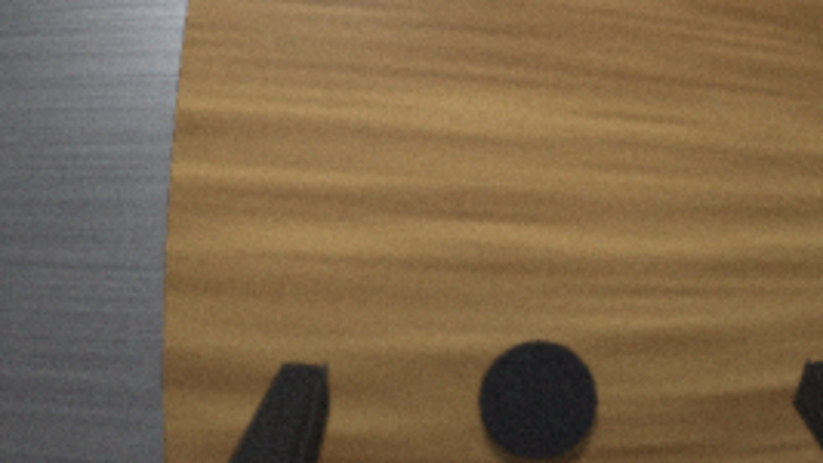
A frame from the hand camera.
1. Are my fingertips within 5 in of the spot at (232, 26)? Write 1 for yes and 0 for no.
1
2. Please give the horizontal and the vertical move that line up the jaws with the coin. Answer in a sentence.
Aligning the claw with the coin in the gripper's frame takes 0.2 in left and 0.3 in down.
